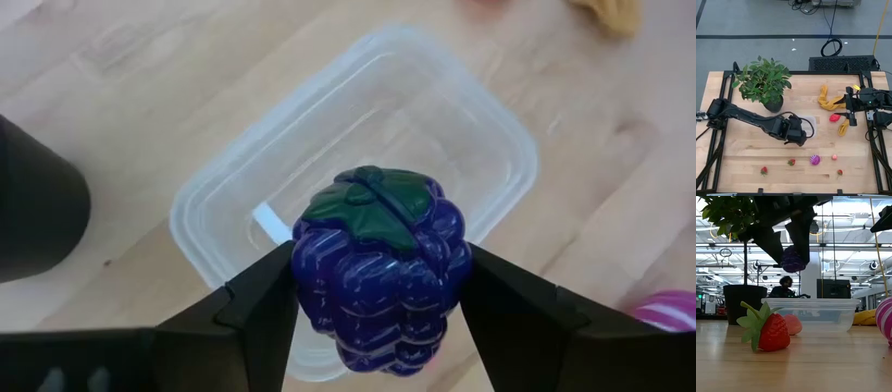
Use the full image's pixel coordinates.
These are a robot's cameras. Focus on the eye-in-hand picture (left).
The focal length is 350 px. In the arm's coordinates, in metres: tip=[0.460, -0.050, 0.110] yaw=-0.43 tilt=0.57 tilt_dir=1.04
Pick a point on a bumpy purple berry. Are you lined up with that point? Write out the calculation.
Bumpy purple berry: at (381, 277)
Where the gripper would land: (383, 260)
Gap right in the picture ≈ -0.006 m
Gap up in the picture ≈ -0.005 m
Picture right, in the arm's axes = (cos(yaw), sin(yaw)) = (cos(-0.43), sin(-0.43)) = (0.909, -0.417)
Picture up, in the arm's axes = (-sin(yaw), cos(yaw)) = (0.417, 0.909)
Move = gap right * picture right + gap up * picture up = -0.006 * (0.909, -0.417) + (-0.005) * (0.417, 0.909) = (-0.008, -0.002) m
Goal = tip + move = (0.460, -0.050) + (-0.008, -0.002) = (0.452, -0.052) m
Length of the move = sqrt((-0.008)^2 + (-0.002)^2) = 0.008 m
Lined up (within 0.02 m)? 0.008 < 0.02, so yes
